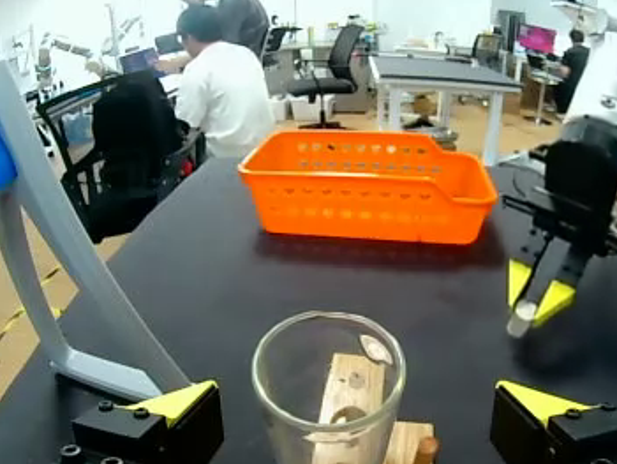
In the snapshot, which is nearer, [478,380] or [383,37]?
[478,380]

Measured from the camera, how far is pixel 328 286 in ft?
1.233

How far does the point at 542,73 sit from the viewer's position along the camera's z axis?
133.31 inches

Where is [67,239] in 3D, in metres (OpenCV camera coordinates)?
(-0.140, 0.002, 0.185)

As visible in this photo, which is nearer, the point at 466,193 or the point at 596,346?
the point at 596,346

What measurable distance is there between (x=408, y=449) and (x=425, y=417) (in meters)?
0.040

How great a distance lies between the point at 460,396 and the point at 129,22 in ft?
12.150

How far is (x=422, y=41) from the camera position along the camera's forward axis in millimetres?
3296

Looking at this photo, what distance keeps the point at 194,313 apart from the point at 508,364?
0.971 feet

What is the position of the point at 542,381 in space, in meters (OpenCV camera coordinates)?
(0.189, 0.123, 0.245)

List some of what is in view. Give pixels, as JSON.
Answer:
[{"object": "test tube", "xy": [323, 454]}]

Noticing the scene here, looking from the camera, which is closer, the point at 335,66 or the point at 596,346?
the point at 596,346

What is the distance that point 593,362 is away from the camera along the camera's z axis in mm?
248

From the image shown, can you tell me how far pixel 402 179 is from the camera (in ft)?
1.227

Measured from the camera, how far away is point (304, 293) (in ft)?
1.211

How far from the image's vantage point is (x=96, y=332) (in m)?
0.338

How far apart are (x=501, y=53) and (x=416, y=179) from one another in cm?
462.8

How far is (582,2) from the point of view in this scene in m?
1.413
